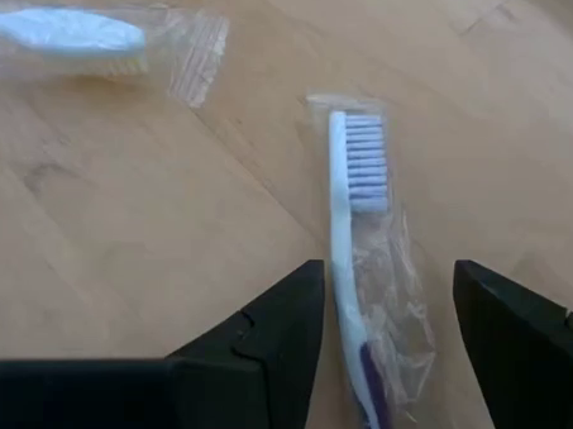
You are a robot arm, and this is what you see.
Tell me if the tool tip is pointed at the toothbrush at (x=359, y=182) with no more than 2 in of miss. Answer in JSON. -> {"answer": true}
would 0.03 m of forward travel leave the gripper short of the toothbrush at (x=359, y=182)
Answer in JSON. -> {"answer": false}
